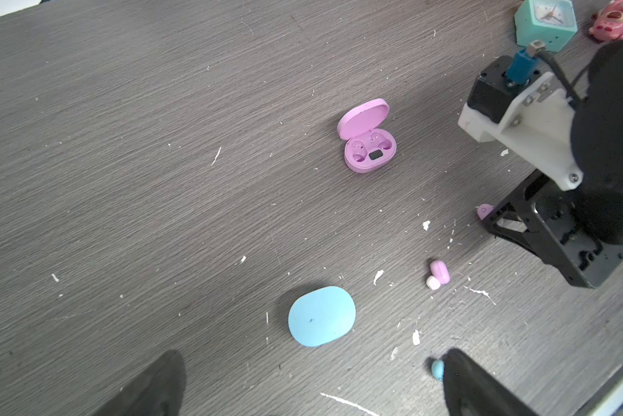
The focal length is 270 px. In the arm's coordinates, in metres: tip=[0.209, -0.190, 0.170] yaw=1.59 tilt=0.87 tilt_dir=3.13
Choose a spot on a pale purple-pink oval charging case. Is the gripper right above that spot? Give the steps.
Pale purple-pink oval charging case: at (371, 144)
Where the gripper would land: (302, 349)
Offset right in the image ≈ 0.074 m
Offset up in the image ≈ 0.188 m
Image right, in the arm's axes = (cos(yaw), sin(yaw)) = (cos(1.59), sin(1.59)) = (-0.019, 1.000)
Image up, in the arm's axes = (-sin(yaw), cos(yaw)) = (-1.000, -0.019)
Move = offset right * image right + offset up * image up = 0.074 * (-0.019, 1.000) + 0.188 * (-1.000, -0.019) = (-0.189, 0.070) m
Target = tip + move = (0.209, -0.190) + (-0.189, 0.070) = (0.020, -0.120) m
Length of the move = sqrt((-0.189)^2 + 0.070^2) = 0.202 m
Lined up (within 0.02 m)? 0.202 >= 0.02, so no
